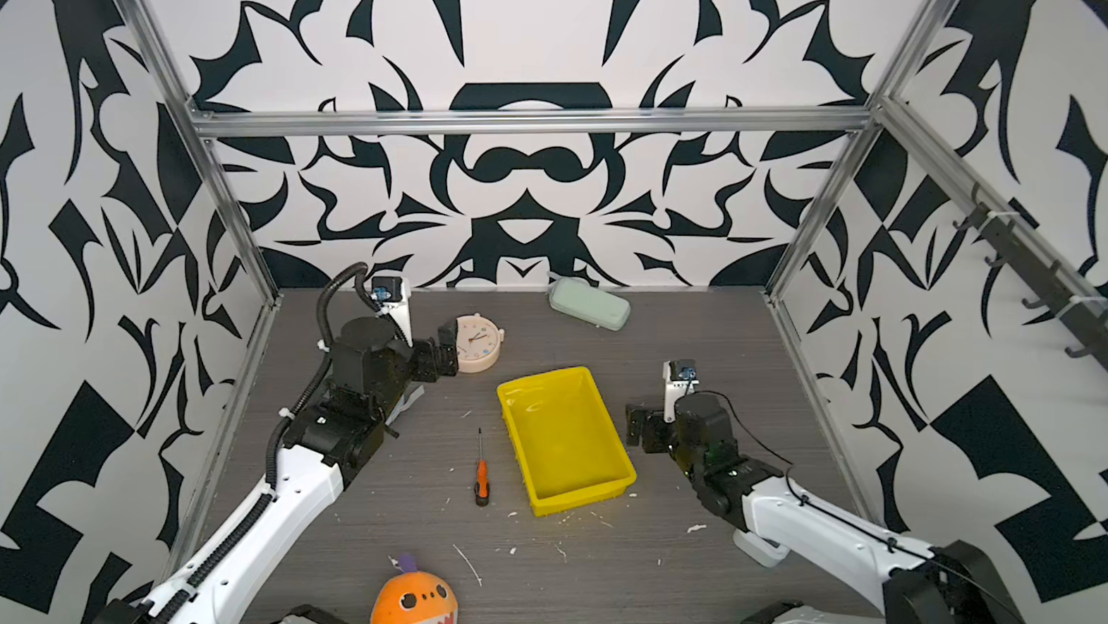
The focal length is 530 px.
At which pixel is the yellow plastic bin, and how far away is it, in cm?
(570, 452), 98.7 cm
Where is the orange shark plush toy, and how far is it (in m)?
(412, 620), 0.721 m
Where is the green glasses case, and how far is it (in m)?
(574, 298), 1.193 m
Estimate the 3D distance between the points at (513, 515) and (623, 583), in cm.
20.2
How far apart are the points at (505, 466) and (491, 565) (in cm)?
17.3
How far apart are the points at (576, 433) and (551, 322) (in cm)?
27.9
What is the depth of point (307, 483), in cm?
50.2
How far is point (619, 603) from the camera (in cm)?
81.3
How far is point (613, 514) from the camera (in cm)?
90.4
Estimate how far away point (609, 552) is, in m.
0.869
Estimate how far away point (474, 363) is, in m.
1.072
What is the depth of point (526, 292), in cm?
126.8
